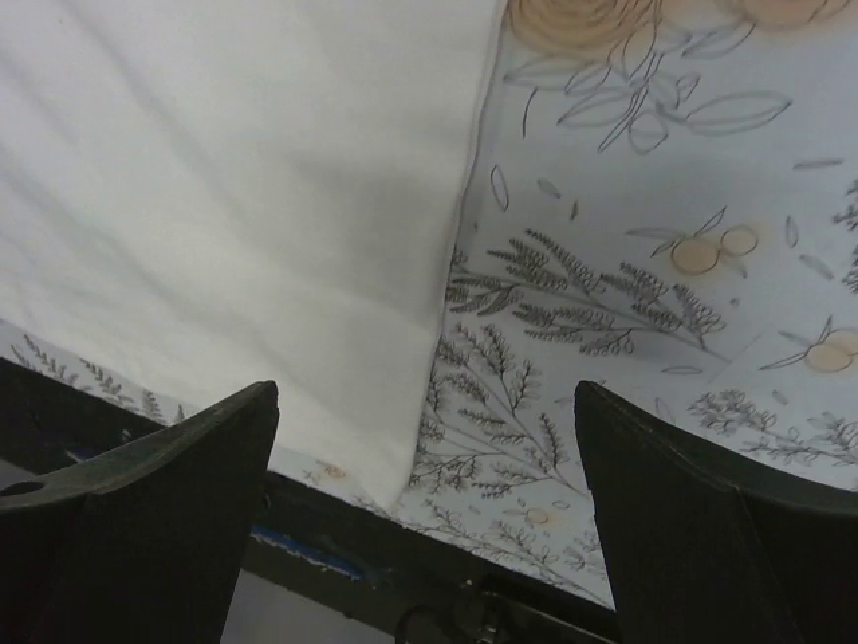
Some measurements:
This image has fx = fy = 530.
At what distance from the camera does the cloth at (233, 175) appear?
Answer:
17.3 cm
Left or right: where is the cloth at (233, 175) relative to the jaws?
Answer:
left
